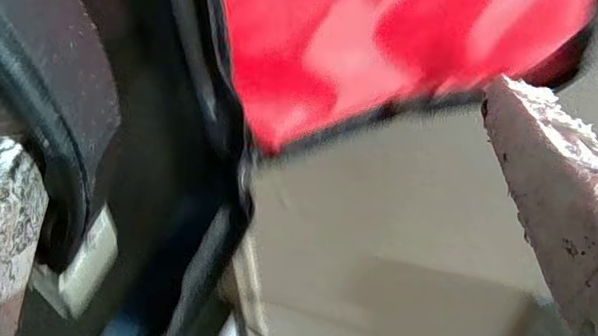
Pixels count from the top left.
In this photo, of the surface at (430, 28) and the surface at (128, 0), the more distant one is the surface at (430, 28).
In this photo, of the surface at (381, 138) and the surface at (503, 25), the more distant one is the surface at (381, 138).
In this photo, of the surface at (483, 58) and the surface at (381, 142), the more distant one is the surface at (381, 142).
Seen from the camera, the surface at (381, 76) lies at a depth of 26.7 cm.
